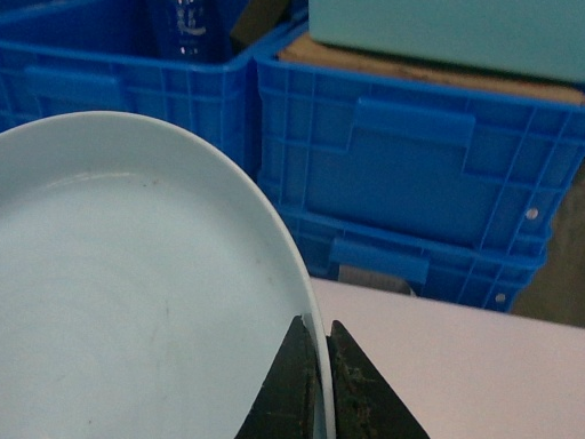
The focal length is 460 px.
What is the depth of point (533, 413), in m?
0.375
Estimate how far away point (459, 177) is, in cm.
43.2
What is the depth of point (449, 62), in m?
0.452
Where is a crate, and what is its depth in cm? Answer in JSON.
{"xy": [470, 168], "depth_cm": 42.4}
